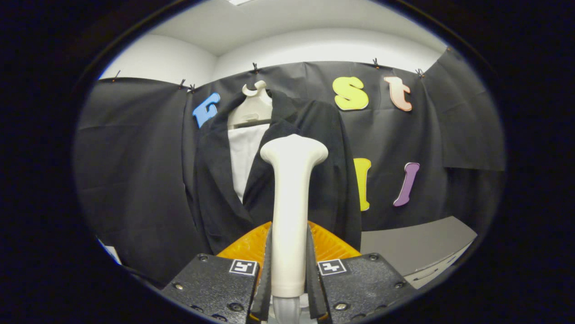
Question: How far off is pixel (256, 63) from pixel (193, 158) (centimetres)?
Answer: about 97.6 cm

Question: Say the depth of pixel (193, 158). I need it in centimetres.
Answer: about 87.3 cm

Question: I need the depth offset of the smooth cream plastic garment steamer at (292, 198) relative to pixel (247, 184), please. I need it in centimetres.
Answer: about -17.2 cm

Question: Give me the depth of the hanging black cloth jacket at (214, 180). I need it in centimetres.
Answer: about 30.3 cm

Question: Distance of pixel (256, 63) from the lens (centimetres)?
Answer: about 90.0 cm

